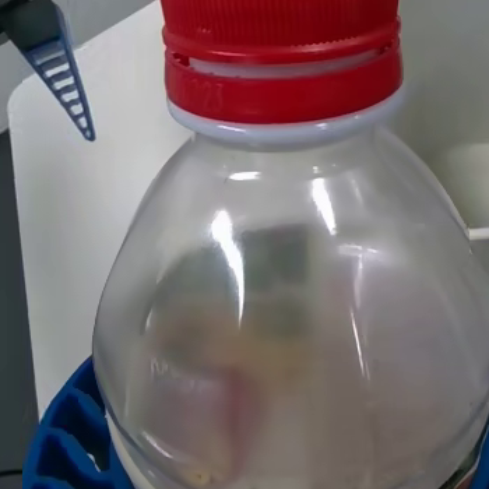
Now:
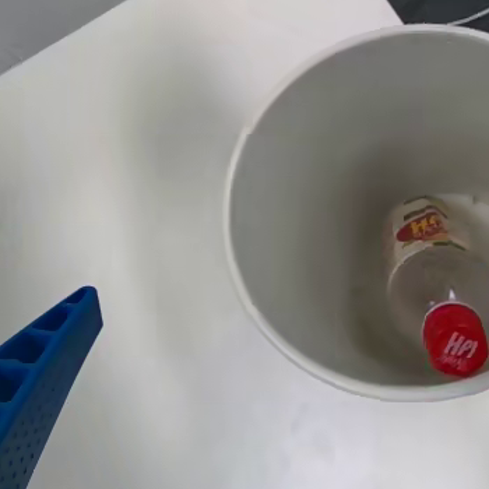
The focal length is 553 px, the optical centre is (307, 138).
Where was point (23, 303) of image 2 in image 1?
[75, 262]
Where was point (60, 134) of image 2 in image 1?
[104, 113]
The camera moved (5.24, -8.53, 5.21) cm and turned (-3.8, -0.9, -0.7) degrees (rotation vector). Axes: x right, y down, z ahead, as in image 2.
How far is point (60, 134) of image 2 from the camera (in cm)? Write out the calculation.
Match in image 1: (104, 113)
Lens distortion: small
With the camera's turn undone = (104, 113) rotated by (3.8, 0.9, 0.7) degrees = (113, 74)
Disparity in y = 74 - 134 = -60 px
Pixels from centre = 74 - 138 = -64 px
Depth = (focal length * move down - pixels from centre * move ahead) / disparity = (553 * (-8.53) - (-64) * 5.21) / (-60) = (-4717.09 - (-333.44)) / (-60) = -4383.65 / (-60) = 73.1 cm
